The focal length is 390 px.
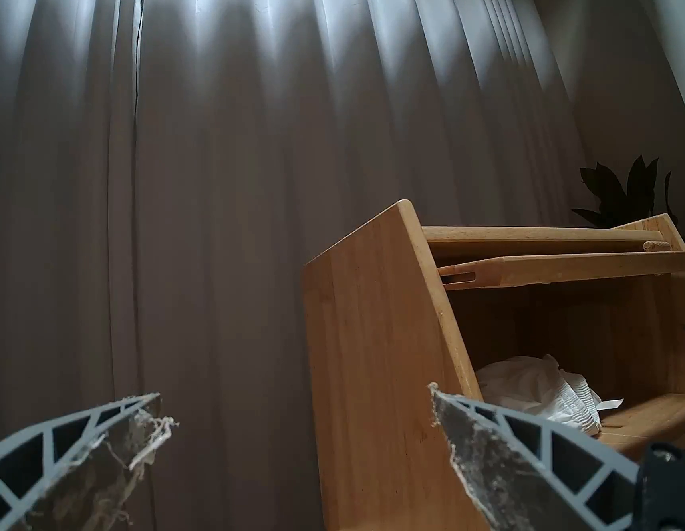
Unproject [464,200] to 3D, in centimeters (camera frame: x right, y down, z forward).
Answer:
(44.8, -23.9, 144.8)

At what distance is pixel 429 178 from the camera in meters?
1.419

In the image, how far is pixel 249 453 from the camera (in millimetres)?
986

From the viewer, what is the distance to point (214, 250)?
107.9cm

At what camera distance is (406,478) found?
0.308m

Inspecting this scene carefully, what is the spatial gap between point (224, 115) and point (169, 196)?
32.8 centimetres

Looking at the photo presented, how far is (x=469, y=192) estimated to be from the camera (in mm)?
1461

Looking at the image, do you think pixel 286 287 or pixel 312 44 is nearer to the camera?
pixel 286 287

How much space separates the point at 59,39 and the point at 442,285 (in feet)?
4.506

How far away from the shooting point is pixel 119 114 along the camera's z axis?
1.039 metres

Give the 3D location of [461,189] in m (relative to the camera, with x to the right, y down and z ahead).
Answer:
(0.441, -0.282, 1.463)

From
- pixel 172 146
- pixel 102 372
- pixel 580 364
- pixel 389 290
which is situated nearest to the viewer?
pixel 389 290

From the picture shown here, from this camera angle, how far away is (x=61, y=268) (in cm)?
90.1

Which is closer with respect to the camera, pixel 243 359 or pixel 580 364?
pixel 580 364

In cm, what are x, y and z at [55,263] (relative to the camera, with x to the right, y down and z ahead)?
(-73.5, -1.4, 89.7)

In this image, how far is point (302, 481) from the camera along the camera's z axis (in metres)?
1.019

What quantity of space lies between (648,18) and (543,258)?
6.309 ft

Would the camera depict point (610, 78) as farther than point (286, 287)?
Yes

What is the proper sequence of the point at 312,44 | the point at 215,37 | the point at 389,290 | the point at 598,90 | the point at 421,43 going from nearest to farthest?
the point at 389,290 → the point at 215,37 → the point at 312,44 → the point at 421,43 → the point at 598,90

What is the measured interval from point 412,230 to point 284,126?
1.092 meters

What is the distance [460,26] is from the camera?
1.665 metres

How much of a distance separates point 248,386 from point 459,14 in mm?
1797

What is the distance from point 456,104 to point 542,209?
54.2cm
